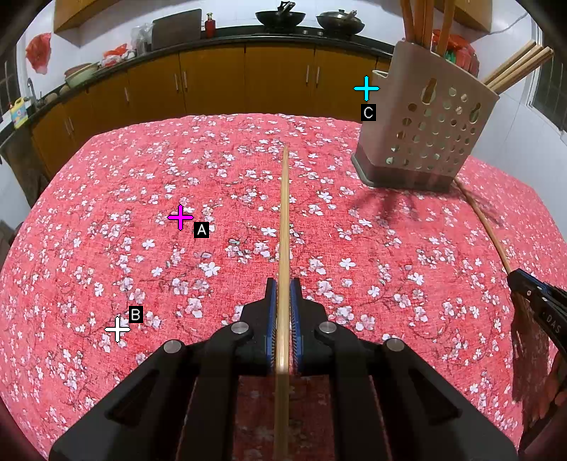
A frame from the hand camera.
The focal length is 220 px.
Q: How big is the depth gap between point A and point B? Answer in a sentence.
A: Behind point B, at a greater camera distance, sits point A, by 61 mm.
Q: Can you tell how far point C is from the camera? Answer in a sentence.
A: From the look of it, point C is 1052 mm from the camera.
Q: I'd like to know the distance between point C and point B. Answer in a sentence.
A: The real-world distance between point C and point B is approximately 1463 mm.
